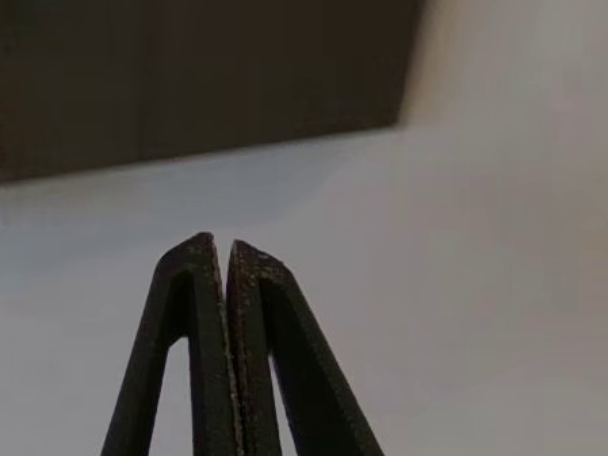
Q: Estimate depth: the surface at (309, 405). Measure in centimetres.
A: I'd estimate 10 centimetres.
Q: Could you check if the surface at (295, 234) is closer to the camera than 9.1 centimetres?
A: No
Q: Need depth of the surface at (599, 353) from the camera. Measure in centimetres.
A: Approximately 27 centimetres.
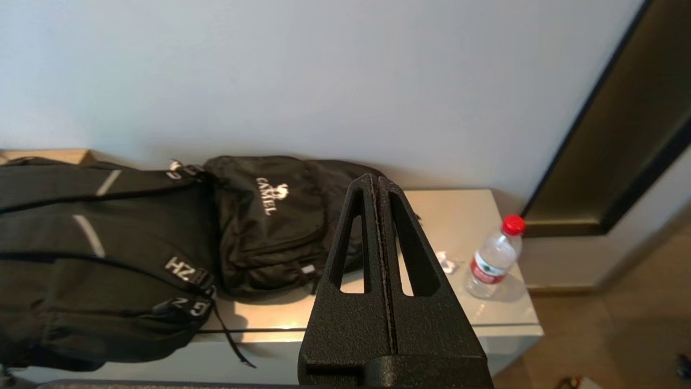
Q: Estimate depth: the counter located at (469, 215). Measure in centimetres.
A: I'd estimate 82 centimetres.
Q: Could you check if the surface at (109, 149) is closer to the camera than 50 centimetres?
A: No
Q: Need depth of the surface at (128, 70) from the camera. Measure in centimetres.
A: Approximately 63 centimetres.
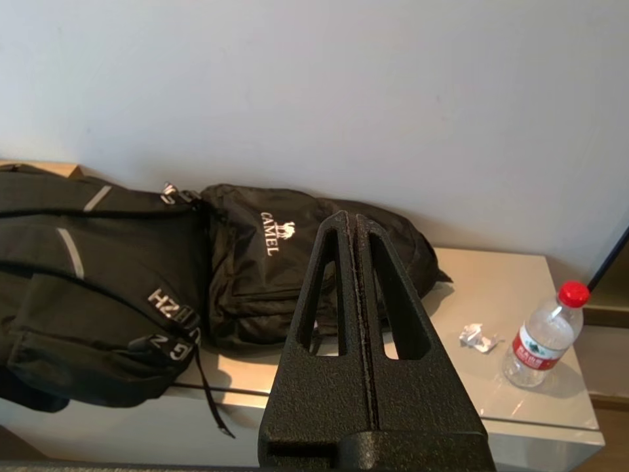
Q: Estimate depth: the red cap located at (574, 295). Measure in centimetres.
A: I'd estimate 52 centimetres.
Q: Could you check if the surface at (462, 265) is closer to the camera than 100 centimetres?
A: Yes
Q: Need depth of the surface at (204, 398) from the camera. Measure in centimetres.
A: Approximately 67 centimetres.
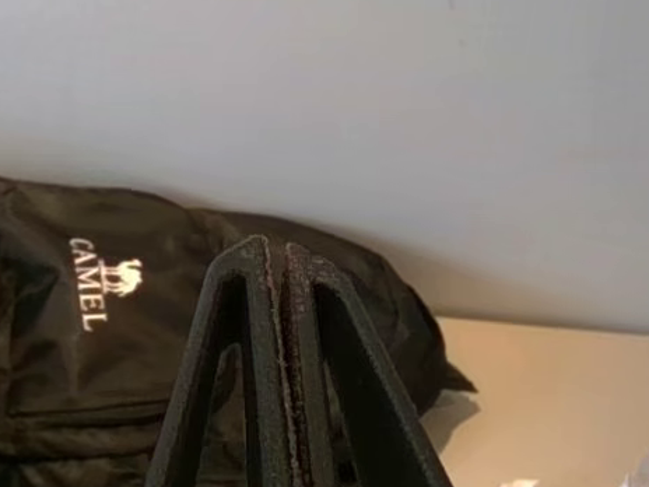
Q: Estimate depth: the surface at (528, 438). Measure in centimetres.
A: I'd estimate 79 centimetres.
Q: Could you check if the surface at (165, 153) is closer to the camera than 40 centimetres?
A: No
Q: Need depth of the surface at (137, 325) from the camera. Measure in centimetres.
A: Approximately 69 centimetres.
